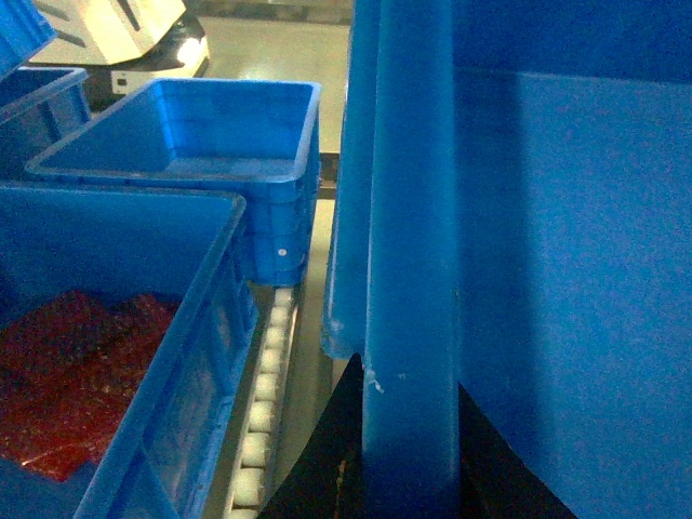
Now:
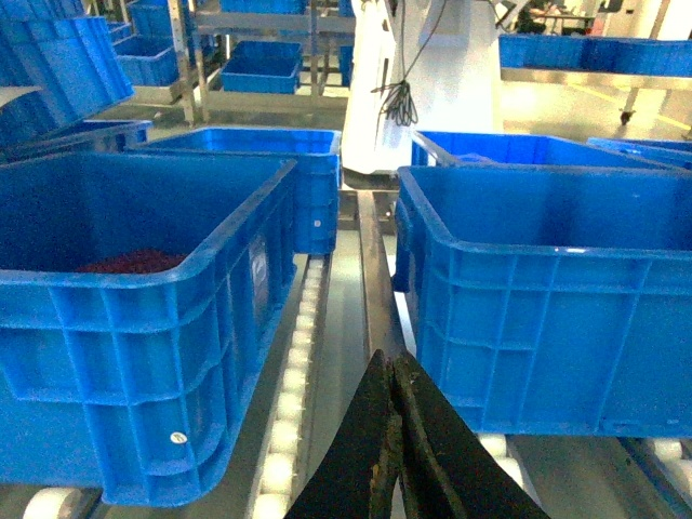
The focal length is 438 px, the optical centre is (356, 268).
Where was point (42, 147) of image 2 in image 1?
out of view
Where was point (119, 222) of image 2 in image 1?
[40, 263]
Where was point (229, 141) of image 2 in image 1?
[183, 104]
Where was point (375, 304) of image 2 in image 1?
hidden
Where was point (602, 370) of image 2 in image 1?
out of view
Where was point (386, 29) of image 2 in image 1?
out of view
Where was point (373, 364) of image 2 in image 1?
on the gripper
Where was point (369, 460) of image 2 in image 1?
on the gripper
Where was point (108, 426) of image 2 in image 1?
out of view
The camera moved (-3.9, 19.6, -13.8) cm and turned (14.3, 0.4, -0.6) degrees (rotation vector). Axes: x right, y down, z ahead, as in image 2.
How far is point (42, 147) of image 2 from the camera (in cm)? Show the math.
In image 1: out of view, so can't triangulate
Depth by eye: about 68.2 cm
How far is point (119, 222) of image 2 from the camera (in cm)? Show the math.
In image 1: (40, 263)
Lens distortion: small
With the camera's turn undone = (40, 263) rotated by (-14.3, -0.4, 0.6) degrees = (26, 371)
Disparity in y = 371 - 222 = 149 px
Pixels from centre = 371 - 268 = 103 px
Depth = (focal length * move down - pixels from centre * move ahead) / disparity = (438 * 19.6 - 103 * (-13.8)) / 149 = (8584.8 - (-1421.4)) / 149 = 10006.2 / 149 = 67.2 cm
